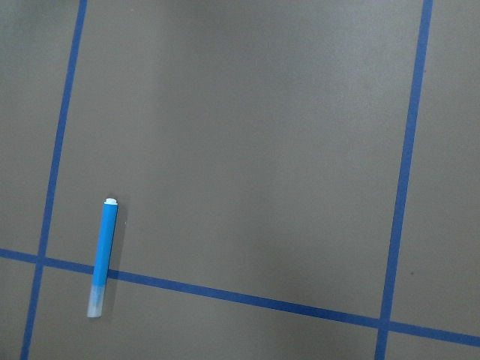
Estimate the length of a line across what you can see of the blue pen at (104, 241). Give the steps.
True size ≈ 13.5 cm
Edges: (93, 316), (111, 199)
Apparent size = √((111 - 93)² + (316 - 199)²) = 118 px
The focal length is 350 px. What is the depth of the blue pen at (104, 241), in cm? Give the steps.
Depth = focal length · true size / apparent size = 350 · 13.5 / 118 = 40.0 cm
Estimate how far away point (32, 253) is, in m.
0.41
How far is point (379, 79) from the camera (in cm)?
37.6
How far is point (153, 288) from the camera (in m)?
0.39
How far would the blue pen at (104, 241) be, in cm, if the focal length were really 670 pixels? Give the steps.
Depth = focal length · true size / apparent size = 670 · 13.5 / 118 = 76.7 cm
